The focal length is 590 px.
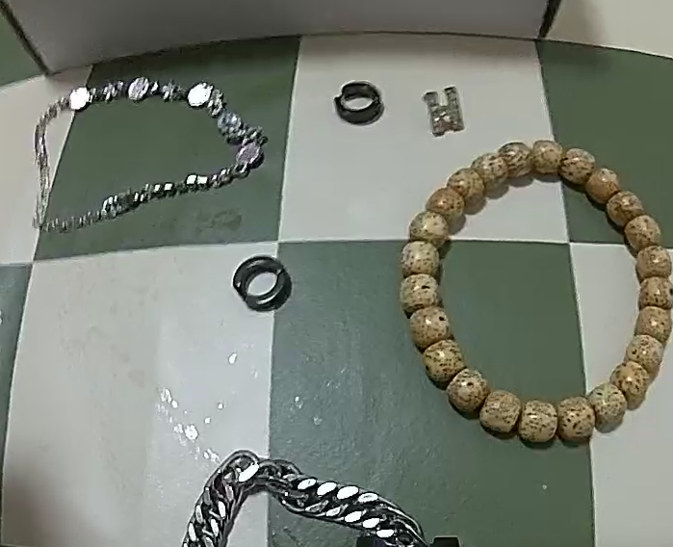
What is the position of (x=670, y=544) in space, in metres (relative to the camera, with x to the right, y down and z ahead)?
(0.077, 0.060, 0.111)

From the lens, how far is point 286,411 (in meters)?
0.133

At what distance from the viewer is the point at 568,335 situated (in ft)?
0.441

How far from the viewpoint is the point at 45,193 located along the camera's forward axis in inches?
6.62

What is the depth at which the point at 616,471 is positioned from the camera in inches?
4.71

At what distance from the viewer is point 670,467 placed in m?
0.118

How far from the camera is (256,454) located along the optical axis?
0.424 feet

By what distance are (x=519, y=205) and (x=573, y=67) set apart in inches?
2.34

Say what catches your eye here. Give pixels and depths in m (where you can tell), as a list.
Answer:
- thick silver curb-chain bracelet (219, 539)
- round table (122, 376): 0.140 m
- wooden bead bracelet (642, 250)
- H-shaped charm (442, 108): 0.164 m
- silver disc-link bracelet (122, 164)

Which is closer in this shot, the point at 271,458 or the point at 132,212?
the point at 271,458

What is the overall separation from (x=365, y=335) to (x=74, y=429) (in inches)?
3.01

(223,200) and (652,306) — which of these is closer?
(652,306)

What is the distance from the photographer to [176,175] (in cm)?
16.4

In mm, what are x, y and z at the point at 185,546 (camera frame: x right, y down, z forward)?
(-36, 60, 121)

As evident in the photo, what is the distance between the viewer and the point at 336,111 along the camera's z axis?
0.168m

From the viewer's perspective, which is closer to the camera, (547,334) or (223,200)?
(547,334)

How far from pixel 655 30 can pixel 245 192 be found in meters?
0.152

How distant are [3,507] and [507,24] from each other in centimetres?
20.1
